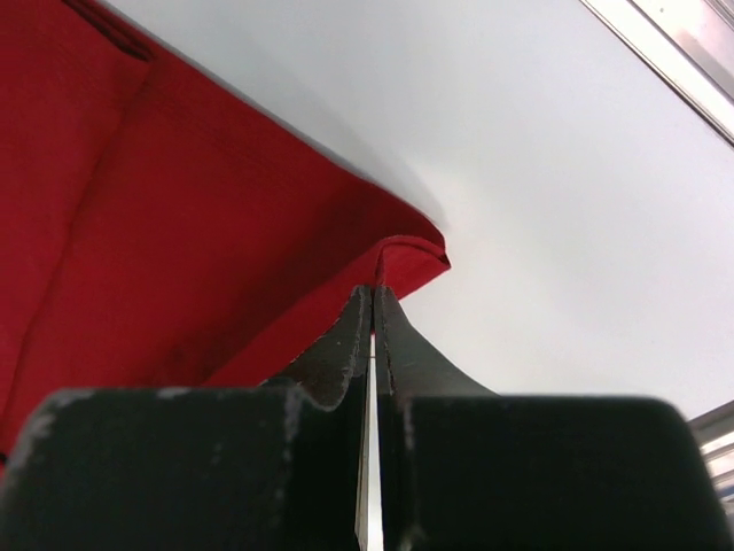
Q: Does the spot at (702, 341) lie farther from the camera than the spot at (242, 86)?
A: Yes.
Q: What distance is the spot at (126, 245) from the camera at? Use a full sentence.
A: Along the camera's viewing axis, the spot at (126, 245) is 22.5 cm out.
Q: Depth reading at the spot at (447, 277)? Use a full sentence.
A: The depth of the spot at (447, 277) is 22.5 cm.
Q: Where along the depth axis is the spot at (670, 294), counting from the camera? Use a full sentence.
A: The distance between the lens and the spot at (670, 294) is 22.4 cm.
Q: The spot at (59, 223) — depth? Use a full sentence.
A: The spot at (59, 223) is at a depth of 21.9 cm.
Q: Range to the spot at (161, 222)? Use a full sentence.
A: The picture puts the spot at (161, 222) at a depth of 21.7 cm.
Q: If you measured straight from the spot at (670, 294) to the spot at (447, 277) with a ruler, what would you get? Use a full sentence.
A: The distance separating the spot at (670, 294) and the spot at (447, 277) is roughly 11.3 cm.
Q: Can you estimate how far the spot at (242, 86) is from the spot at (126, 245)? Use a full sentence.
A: The actual distance between the spot at (126, 245) and the spot at (242, 86) is close to 10.3 cm.
